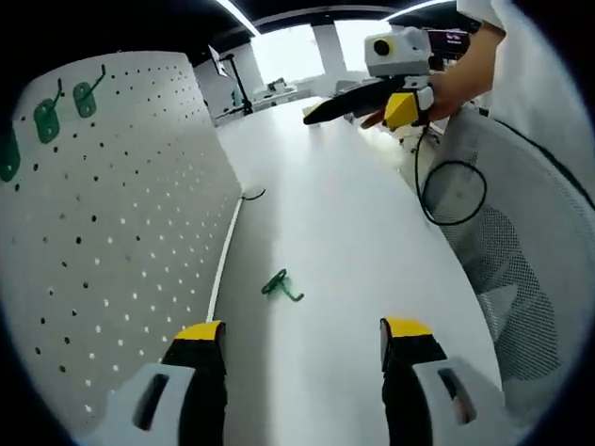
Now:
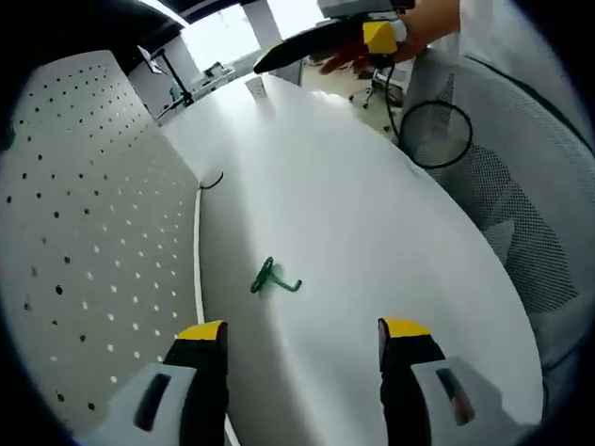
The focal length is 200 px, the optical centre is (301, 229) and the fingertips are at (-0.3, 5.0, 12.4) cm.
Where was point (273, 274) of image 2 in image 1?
[283, 284]
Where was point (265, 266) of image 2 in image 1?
[278, 275]
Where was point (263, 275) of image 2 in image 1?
[274, 281]
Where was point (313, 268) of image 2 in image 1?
[317, 287]
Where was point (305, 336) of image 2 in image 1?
[301, 344]
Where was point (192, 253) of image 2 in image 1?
[219, 256]
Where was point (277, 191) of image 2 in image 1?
[306, 216]
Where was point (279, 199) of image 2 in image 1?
[305, 224]
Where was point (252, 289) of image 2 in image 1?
[263, 291]
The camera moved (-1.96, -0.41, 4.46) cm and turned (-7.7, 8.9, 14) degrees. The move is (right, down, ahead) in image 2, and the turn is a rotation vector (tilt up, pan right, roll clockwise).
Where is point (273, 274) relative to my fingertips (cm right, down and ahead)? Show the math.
Same point in image 1: (283, 284)
Lens distortion: small
Without the rotation = (283, 284) rotated by (7.7, -8.9, -14) degrees = (263, 263)
Disparity in y = 263 - 274 = -11 px
Pixels from centre = 263 - 229 = 34 px
Depth = (focal length × move down - pixels from centre × move ahead) / disparity = (200 × (-0.41) - 34 × 4.46) / (-11) = (-82 - 151.64) / (-11) = -233.64 / (-11) = 21.2 cm
Right of the camera = (x - centre x) × depth / focal length = (273 - 301) × 21.2 / 200 = -3.0 cm
Down from the camera = (y - centre y) × depth / focal length = (274 - 229) × 21.2 / 200 = 4.8 cm
Offset = (right, down, depth) - fingertips = (-3.0, 4.8, 21.2) - (-0.3, 5.0, 12.4) = (-2.7, -0.2, 8.8) cm
Between the fingers? no
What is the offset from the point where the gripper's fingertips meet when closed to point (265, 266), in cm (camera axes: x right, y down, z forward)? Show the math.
Same point in image 1: (278, 275)
Lens distortion: too large to triangulate
Estimated depth ≈ 20.4 cm
Right of the camera = (x - centre x) × depth / focal length = (265 - 301) × 20.4 / 200 = -3.7 cm
Down from the camera = (y - centre y) × depth / focal length = (266 - 229) × 20.4 / 200 = 3.8 cm
Offset = (right, down, depth) - fingertips = (-3.7, 3.8, 20.4) - (-0.3, 5.0, 12.4) = (-3.4, -1.2, 8.0) cm
Between the fingers? no
